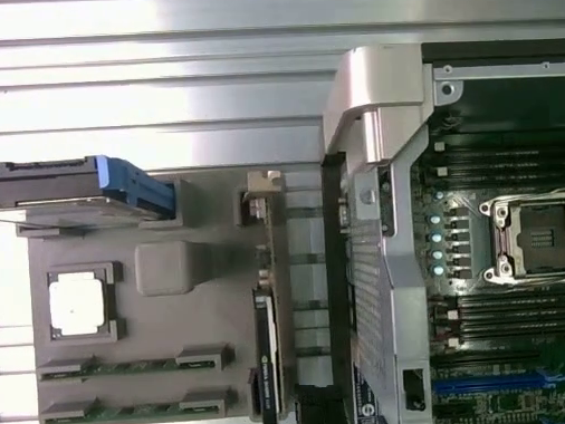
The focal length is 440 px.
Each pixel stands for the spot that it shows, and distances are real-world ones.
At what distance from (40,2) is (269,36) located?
20.2 cm

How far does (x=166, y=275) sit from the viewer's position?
23.3cm

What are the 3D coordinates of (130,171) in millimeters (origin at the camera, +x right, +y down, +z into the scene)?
(-84, -22, 246)

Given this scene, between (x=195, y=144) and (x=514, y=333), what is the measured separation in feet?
1.024

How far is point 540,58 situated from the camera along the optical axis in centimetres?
21.7

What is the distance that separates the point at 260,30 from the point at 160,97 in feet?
0.348

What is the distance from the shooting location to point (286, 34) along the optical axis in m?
0.396

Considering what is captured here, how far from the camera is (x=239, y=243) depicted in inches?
14.59

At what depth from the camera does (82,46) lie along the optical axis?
0.396 metres

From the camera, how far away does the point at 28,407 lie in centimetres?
36.8

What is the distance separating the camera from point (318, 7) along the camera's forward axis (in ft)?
1.304

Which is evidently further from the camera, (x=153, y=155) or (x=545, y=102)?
(x=153, y=155)

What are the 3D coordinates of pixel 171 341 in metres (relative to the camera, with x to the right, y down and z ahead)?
(-0.093, 0.109, 0.364)

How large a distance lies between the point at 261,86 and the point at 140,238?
0.549 ft

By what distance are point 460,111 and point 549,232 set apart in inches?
5.84

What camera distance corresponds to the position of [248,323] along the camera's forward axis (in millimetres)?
364

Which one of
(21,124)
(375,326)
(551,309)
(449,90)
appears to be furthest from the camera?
(21,124)

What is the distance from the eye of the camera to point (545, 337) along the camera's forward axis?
350mm

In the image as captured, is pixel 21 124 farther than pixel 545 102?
Yes

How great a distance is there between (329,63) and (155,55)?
153 mm

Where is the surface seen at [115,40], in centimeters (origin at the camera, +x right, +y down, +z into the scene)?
(-14.6, -14.9, 39.7)

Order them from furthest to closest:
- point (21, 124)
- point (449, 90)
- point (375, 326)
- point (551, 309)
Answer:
point (21, 124) → point (551, 309) → point (375, 326) → point (449, 90)

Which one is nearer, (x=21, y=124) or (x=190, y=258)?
(x=190, y=258)
